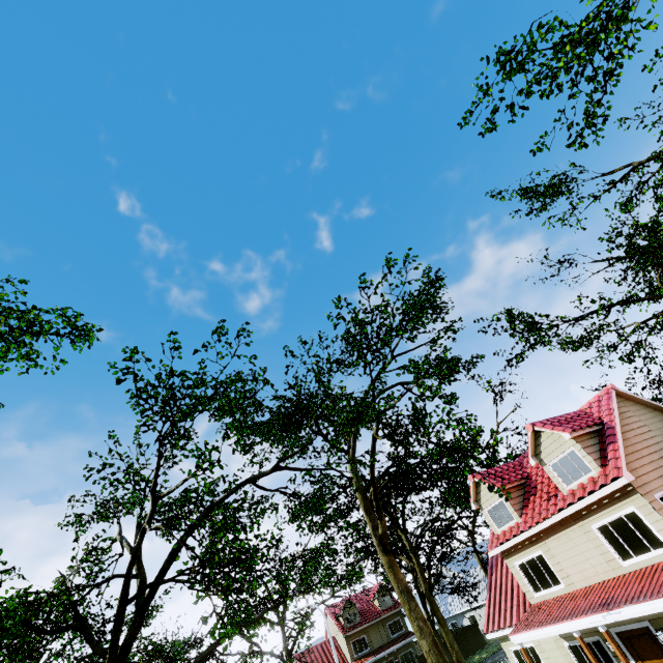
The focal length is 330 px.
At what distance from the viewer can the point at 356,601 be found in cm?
4366

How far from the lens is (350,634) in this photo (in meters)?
39.0

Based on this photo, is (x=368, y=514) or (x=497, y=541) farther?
(x=368, y=514)

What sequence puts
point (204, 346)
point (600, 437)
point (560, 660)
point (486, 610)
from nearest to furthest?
point (204, 346), point (600, 437), point (560, 660), point (486, 610)

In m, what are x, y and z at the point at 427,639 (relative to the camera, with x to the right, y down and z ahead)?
(5.63, 18.10, 19.47)

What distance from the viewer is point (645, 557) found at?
1140 cm

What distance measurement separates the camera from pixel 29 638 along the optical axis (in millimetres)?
8508

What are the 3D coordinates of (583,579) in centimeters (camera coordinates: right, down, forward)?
(1009, 993, 1327)

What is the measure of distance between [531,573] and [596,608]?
438cm

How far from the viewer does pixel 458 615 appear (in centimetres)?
4675

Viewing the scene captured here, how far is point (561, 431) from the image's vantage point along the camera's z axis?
13.4 meters

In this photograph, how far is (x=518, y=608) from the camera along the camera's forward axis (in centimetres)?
1703

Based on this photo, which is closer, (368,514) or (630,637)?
(630,637)

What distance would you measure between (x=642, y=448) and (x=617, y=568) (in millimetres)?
4590

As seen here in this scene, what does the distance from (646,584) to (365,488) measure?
1746cm

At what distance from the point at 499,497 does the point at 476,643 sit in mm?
36215

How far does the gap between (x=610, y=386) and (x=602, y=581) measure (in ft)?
26.0

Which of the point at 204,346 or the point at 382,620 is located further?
the point at 382,620

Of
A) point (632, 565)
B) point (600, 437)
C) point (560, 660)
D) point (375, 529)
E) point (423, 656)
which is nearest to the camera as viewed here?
point (632, 565)

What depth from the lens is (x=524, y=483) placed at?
17.2m

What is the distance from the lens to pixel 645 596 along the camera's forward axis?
32.9 ft

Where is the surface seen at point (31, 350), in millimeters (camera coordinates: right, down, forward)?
(-14030, 897, 15508)

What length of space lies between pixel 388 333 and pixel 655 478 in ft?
40.3
